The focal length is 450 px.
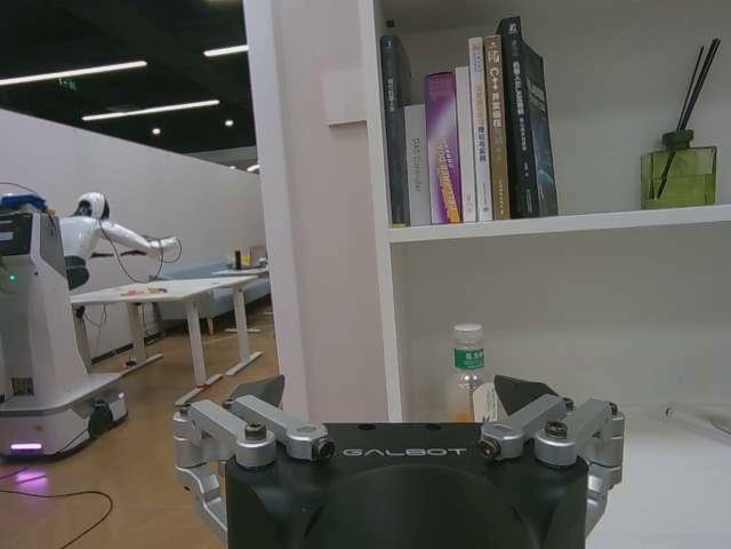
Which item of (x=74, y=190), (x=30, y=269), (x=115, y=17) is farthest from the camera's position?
(x=115, y=17)

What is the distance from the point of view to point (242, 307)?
367.8 centimetres

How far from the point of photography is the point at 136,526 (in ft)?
5.775

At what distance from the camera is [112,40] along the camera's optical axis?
19.047 feet

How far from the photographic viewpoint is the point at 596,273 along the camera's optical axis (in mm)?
768

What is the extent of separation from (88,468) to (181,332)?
2.953 meters

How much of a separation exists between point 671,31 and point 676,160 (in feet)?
0.671

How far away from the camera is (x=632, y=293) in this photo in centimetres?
76.3

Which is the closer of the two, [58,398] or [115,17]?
[58,398]

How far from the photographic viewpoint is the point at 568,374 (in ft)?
2.622

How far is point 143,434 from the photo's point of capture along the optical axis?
2.609m

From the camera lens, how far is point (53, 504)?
1964mm

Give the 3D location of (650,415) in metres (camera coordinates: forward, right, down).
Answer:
(0.745, 0.471, 0.225)

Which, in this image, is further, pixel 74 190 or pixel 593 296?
pixel 74 190

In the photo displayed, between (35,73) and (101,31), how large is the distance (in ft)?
3.937

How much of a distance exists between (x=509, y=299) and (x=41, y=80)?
7517 mm

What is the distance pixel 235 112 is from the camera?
6210 mm

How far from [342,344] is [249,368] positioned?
3087 millimetres

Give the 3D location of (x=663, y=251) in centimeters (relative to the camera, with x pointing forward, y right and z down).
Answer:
(74.6, 49.2, -5.0)

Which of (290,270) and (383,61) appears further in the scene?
(290,270)

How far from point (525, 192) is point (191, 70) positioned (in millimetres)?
6977

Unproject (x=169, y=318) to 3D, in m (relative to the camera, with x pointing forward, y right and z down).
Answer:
(5.277, -2.325, 0.443)

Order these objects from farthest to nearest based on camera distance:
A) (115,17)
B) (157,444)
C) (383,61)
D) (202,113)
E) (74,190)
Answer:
(202,113) > (115,17) > (74,190) > (157,444) > (383,61)
